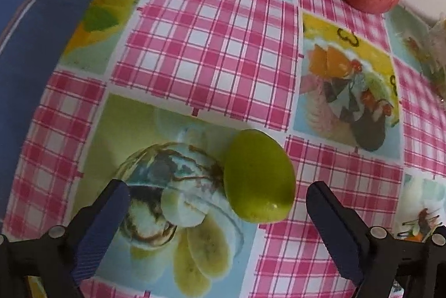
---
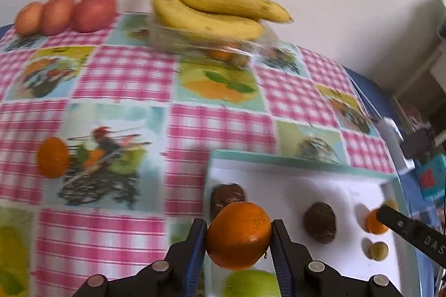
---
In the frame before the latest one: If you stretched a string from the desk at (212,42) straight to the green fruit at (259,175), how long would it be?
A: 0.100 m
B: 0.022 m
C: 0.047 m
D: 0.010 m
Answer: A: 0.100 m
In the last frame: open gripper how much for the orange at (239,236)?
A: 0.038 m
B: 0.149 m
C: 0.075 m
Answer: A: 0.038 m
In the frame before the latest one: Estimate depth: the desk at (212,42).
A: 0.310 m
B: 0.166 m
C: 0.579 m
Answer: B: 0.166 m
